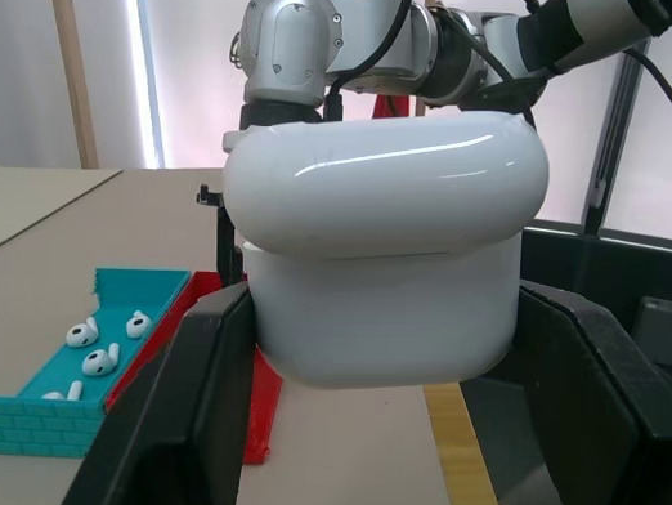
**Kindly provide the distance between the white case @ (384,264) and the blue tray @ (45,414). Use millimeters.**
207 millimetres or so.

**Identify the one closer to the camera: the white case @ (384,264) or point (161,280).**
I'd say the white case @ (384,264).

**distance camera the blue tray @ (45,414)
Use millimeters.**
Around 221 millimetres.

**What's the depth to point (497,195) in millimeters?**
Around 72 millimetres.

